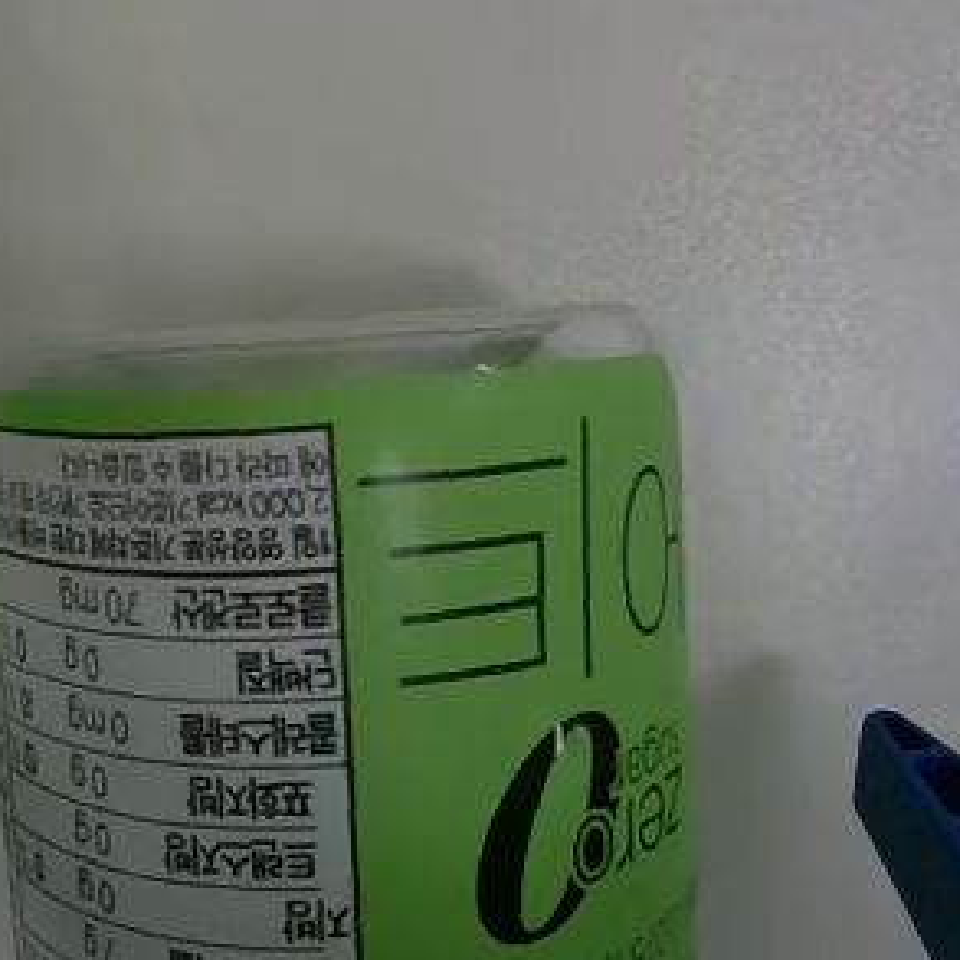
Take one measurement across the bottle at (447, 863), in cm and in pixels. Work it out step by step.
Actual size: about 5.9 cm
Endpoints: (8, 881), (696, 853)
Apparent size = sqrt((696 - 8)^2 + (881 - 853)^2) = 689 px
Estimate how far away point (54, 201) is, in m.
0.151
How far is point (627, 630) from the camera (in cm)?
10.1
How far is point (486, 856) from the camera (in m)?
0.094
